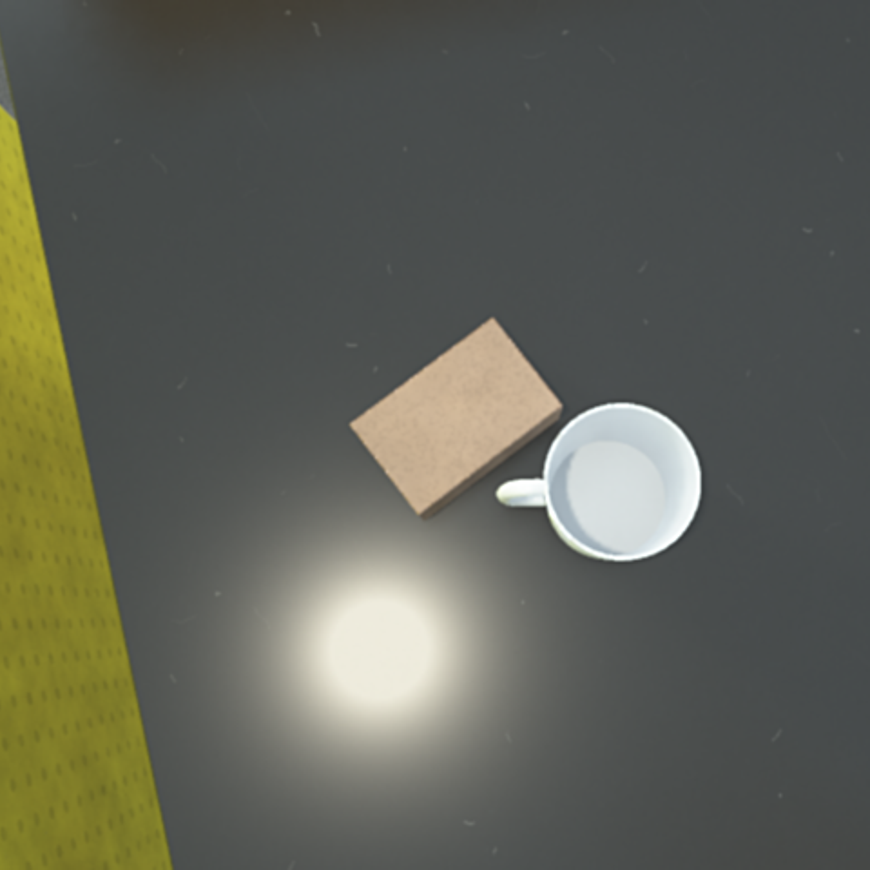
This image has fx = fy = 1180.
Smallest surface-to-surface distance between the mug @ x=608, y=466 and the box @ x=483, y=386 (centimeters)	1.9
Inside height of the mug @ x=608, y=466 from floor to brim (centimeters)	10.5
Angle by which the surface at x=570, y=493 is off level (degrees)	0
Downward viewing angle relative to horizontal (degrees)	81
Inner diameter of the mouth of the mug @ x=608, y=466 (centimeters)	9.0
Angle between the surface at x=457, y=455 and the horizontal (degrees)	0
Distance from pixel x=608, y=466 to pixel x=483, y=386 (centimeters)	10.7
